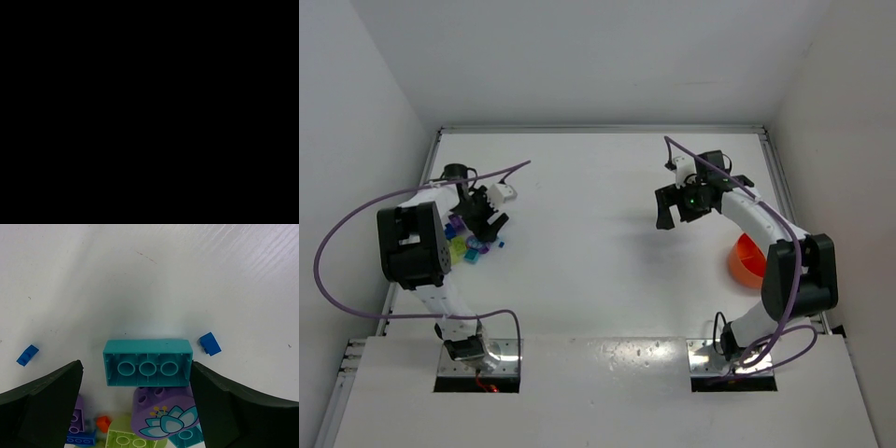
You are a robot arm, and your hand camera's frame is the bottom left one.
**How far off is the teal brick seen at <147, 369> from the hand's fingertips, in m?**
Distance from the claw tips to the teal brick seen at <147, 369> is estimated at 0.011 m.

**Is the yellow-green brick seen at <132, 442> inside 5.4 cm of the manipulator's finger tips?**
Nope

